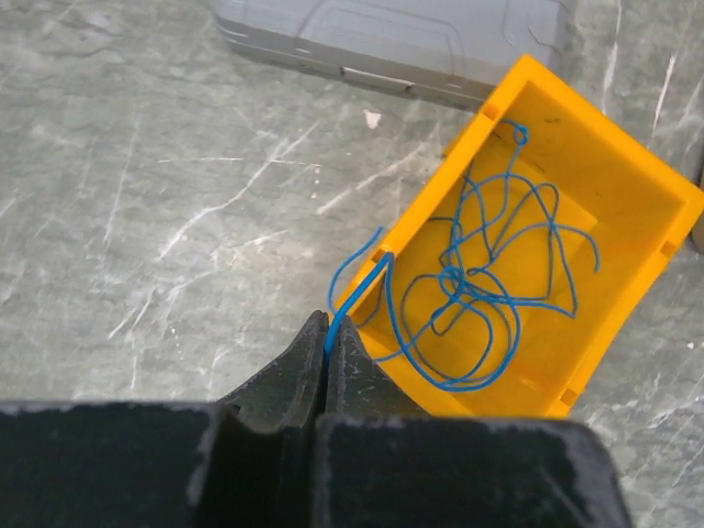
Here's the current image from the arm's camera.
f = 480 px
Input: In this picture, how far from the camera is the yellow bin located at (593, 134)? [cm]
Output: About 23.5 cm
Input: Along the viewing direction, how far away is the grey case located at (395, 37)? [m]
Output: About 0.257 m
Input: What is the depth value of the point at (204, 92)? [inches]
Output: About 11.7 in
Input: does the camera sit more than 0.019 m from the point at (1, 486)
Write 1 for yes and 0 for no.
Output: 1
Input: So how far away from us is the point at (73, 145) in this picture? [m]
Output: About 0.291 m
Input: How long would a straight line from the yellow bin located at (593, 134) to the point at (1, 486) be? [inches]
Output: About 10.3 in
